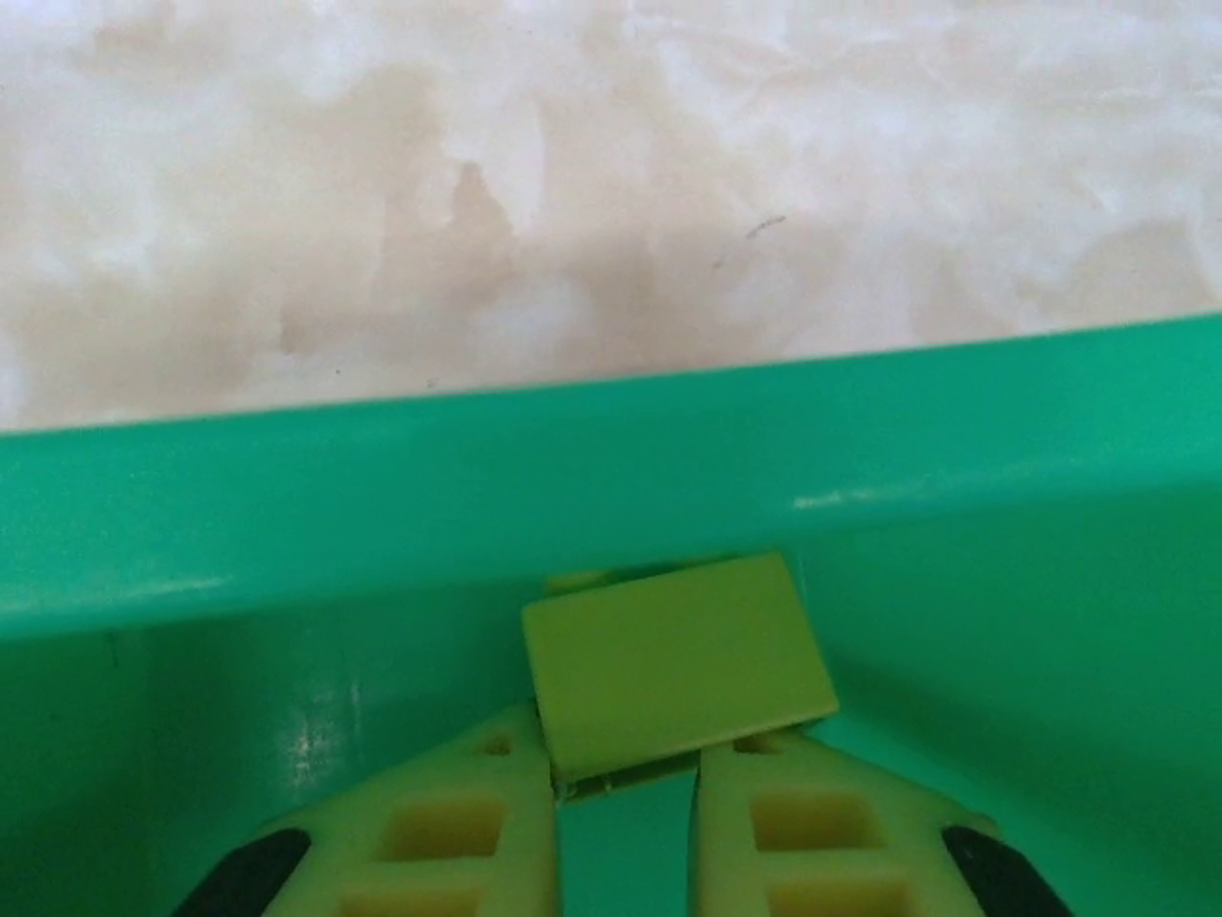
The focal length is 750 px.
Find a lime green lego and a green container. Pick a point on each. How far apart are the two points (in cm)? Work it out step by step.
Lime green lego: pixel (673, 663), depth: about 8.3 cm
Green container: pixel (210, 677), depth: about 10.4 cm
Offset in the image plane: about 6.3 cm
Depth offset = 10.4 - 8.3 = 2.1 cm
Total distance = sqrt(offset in the image plane^2 + depth offset^2) = sqrt(6.3^2 + 2.1^2) = 6.6 cm
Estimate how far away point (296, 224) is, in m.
0.12
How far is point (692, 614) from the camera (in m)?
0.09
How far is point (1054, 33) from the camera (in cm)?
13.1
